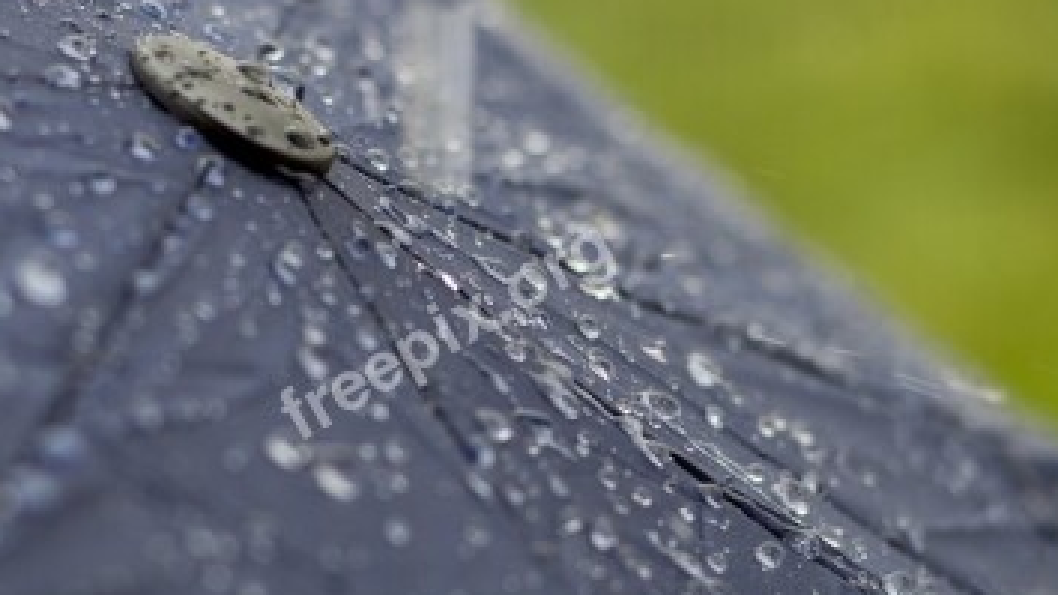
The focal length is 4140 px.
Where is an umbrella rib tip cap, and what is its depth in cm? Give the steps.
Position in the image: (231, 103)
Edge pixels: (132, 46), (330, 162)
Span in pixels = sqrt((330 - 132)^2 + (162 - 46)^2) = 229 px
Real span: about 2.1 cm
Depth = focal length * real span / span in pixels = 4140 * 2.1 / 229 = 38.0 cm
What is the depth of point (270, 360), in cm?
35.6
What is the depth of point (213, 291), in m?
0.359
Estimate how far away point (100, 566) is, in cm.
32.9
